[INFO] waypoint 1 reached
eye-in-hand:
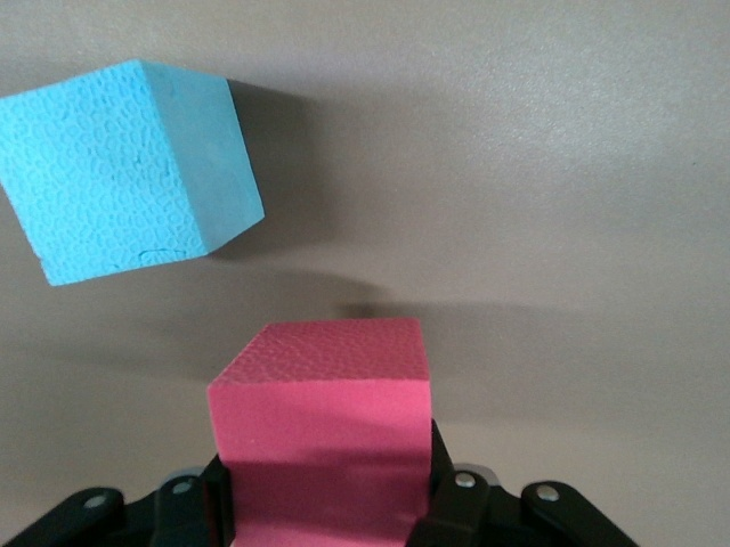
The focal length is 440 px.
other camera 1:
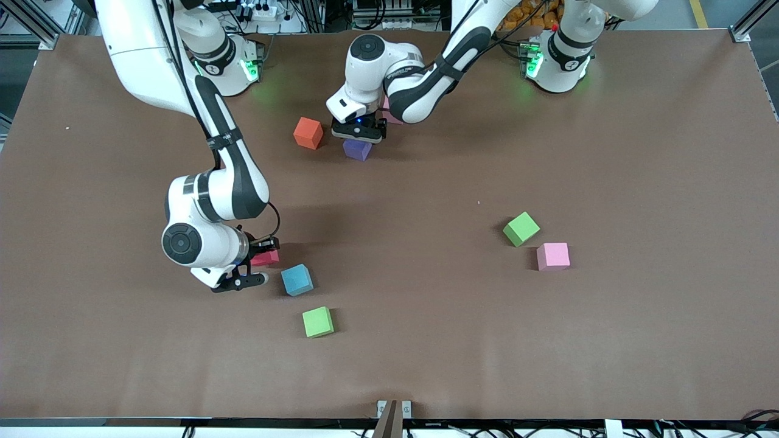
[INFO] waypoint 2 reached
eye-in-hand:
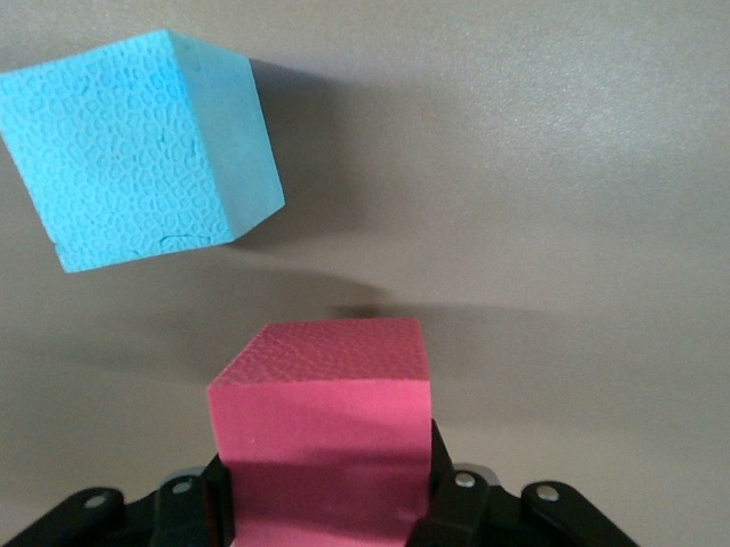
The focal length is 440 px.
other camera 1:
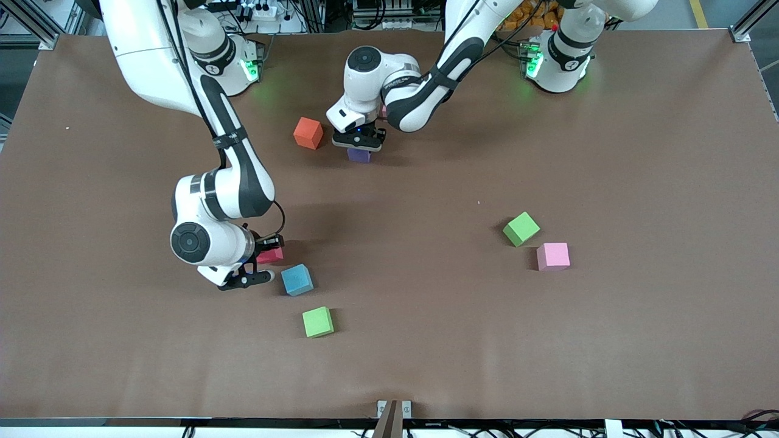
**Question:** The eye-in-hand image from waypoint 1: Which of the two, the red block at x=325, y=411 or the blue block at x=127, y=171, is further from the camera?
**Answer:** The blue block.

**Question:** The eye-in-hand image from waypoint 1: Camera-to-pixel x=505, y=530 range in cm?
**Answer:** Around 10.2 cm.

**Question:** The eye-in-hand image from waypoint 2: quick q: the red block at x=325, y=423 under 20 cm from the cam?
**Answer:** Yep.

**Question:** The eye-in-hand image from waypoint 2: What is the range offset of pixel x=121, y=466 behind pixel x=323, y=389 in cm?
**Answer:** Around 14.3 cm.

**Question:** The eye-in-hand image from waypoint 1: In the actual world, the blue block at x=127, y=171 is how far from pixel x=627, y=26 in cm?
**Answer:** Around 18.0 cm.

